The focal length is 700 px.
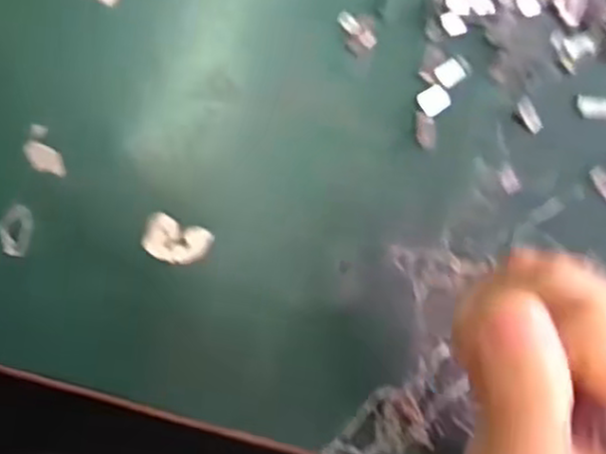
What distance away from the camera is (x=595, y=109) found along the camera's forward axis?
0.34 metres

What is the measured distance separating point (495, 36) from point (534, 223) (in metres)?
0.08

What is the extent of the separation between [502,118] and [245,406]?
0.18 meters

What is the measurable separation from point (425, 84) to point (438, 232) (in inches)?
2.49

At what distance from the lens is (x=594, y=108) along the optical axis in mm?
343

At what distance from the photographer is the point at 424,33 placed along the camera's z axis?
321 millimetres

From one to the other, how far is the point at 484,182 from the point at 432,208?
0.03 meters

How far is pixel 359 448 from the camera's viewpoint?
0.32 metres

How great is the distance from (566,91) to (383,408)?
15.7cm

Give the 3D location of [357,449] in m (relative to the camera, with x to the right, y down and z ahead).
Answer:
(0.022, 0.099, 0.319)

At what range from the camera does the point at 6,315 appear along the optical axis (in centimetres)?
33.7

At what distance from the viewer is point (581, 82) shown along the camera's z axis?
342 millimetres

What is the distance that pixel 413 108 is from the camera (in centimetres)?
32.1

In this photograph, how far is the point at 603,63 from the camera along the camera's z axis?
13.53 inches

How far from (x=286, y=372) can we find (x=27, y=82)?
198 mm

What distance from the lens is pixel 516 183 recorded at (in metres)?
0.34

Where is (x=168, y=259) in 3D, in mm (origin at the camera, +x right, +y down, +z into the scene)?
(-58, 14, 295)

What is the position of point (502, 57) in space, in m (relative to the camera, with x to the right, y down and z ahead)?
(0.079, -0.070, 0.329)
